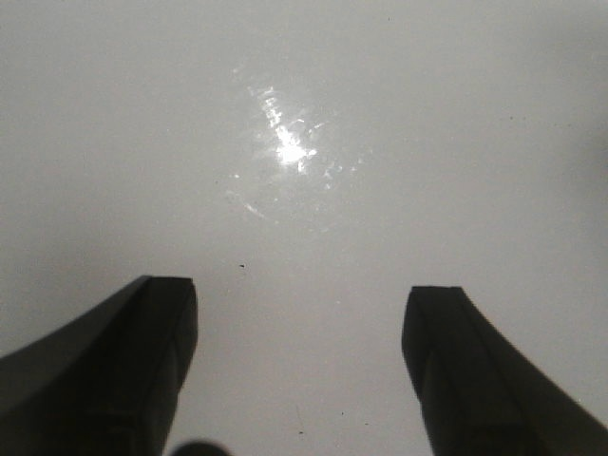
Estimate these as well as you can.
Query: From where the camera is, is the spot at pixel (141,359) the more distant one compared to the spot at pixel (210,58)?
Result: No
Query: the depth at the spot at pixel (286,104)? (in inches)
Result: 15.0 in
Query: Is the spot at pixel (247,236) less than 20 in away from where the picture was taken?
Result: Yes
